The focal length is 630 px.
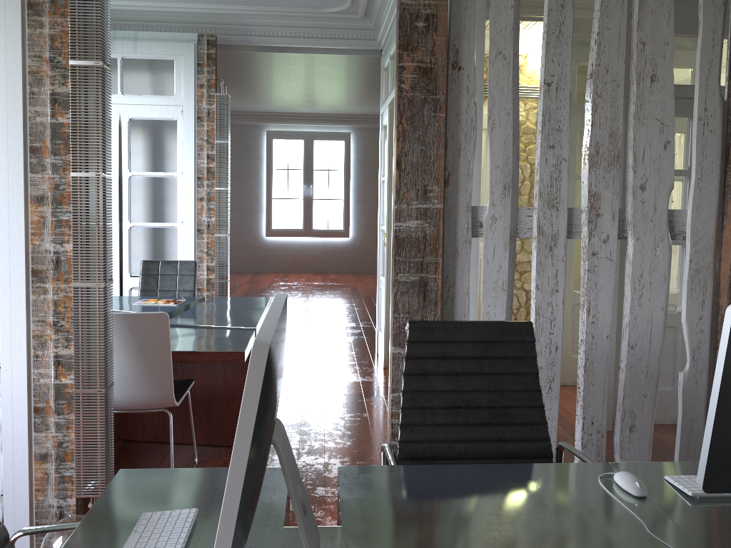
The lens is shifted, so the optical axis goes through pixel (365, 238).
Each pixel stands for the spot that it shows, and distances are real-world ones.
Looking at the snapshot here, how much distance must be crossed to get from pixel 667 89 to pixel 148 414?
3.11 meters

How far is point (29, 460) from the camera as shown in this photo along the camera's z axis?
237 cm

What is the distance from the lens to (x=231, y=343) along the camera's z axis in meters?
3.26

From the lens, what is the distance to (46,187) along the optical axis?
229 cm

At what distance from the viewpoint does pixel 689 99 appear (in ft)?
12.9

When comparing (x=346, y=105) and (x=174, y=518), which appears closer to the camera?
(x=174, y=518)

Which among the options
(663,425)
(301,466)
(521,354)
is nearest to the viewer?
(521,354)

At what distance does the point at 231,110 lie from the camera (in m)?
11.5

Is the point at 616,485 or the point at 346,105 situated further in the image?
the point at 346,105

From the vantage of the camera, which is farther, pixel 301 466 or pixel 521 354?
pixel 301 466

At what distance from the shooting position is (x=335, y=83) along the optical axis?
28.6ft

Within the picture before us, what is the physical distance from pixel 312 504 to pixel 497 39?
2.18 m

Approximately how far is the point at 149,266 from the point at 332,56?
337 centimetres

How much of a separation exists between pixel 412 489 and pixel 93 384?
139cm

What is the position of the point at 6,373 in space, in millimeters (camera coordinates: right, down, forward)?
(-1325, 498, 2331)

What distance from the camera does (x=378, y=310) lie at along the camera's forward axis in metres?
5.79

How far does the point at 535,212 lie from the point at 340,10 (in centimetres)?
347

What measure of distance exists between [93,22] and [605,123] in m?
1.90

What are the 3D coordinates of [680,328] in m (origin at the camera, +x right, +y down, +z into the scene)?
(2.01, 0.57, 4.03)

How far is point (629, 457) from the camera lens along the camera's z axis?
8.08 feet

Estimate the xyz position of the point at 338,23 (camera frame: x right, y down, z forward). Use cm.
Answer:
(-24, -191, 560)

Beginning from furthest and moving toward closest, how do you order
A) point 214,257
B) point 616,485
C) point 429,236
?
point 214,257 → point 429,236 → point 616,485

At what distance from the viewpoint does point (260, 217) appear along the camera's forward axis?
39.2ft
